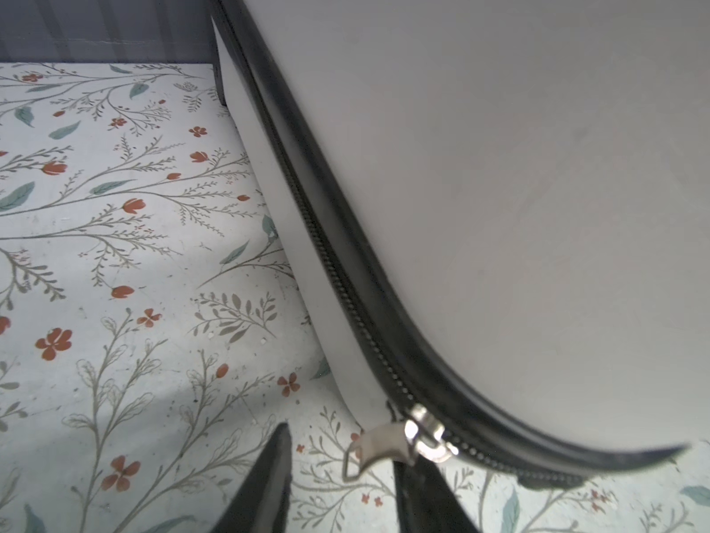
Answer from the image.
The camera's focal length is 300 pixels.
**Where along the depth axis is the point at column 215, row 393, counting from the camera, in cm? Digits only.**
16.1

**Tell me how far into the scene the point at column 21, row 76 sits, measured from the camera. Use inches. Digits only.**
11.2

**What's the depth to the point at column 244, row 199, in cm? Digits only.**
25.2

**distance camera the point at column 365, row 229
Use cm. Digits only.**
7.6

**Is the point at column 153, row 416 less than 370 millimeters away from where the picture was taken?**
Yes.

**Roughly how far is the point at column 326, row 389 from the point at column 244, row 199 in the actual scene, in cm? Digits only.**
16.2

